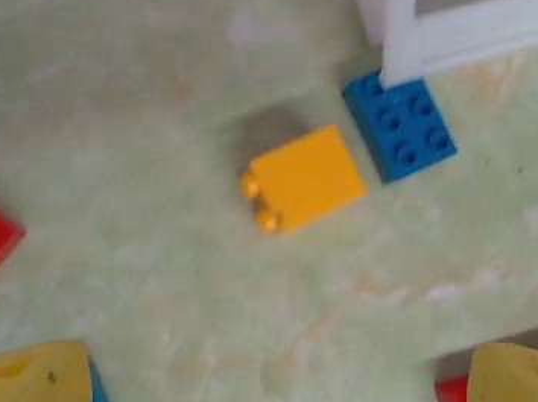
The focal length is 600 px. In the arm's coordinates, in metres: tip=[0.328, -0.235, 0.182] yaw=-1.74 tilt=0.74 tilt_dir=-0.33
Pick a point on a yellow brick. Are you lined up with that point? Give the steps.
Yellow brick: at (304, 179)
Spot straight below the gripper: (223, 298)
Gap right in the image: about 0.028 m
Gap up in the image: about 0.047 m
Image right, in the arm's axes = (cos(yaw), sin(yaw)) = (cos(-1.74), sin(-1.74)) = (-0.168, -0.986)
Image up, in the arm's axes = (-sin(yaw), cos(yaw)) = (0.986, -0.168)
Move = gap right * image right + gap up * image up = 0.028 * (-0.168, -0.986) + 0.047 * (0.986, -0.168) = (0.042, -0.036) m
Target = tip + move = (0.328, -0.235) + (0.042, -0.036) = (0.370, -0.271) m
Distance to move = sqrt(0.042^2 + (-0.036)^2) = 0.055 m
Lined up (within 0.02 m)? 0.055 >= 0.02, so no
